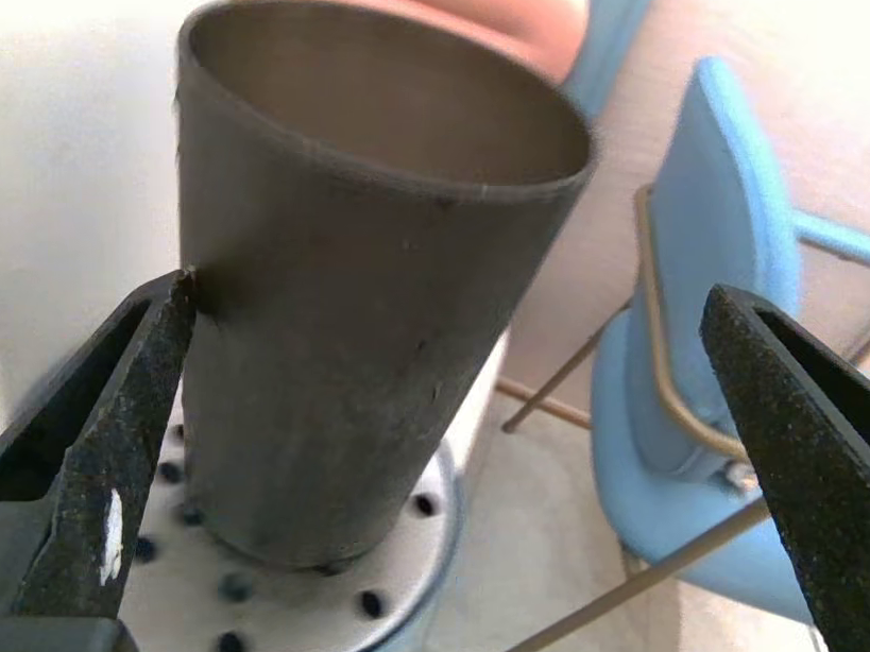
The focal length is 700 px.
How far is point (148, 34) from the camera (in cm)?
18.0
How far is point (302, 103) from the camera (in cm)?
17.0
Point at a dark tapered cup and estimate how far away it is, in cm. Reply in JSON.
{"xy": [345, 335], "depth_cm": 13.0}
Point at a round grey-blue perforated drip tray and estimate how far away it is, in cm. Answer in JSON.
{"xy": [304, 621], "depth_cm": 18.1}
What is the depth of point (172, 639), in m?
0.170
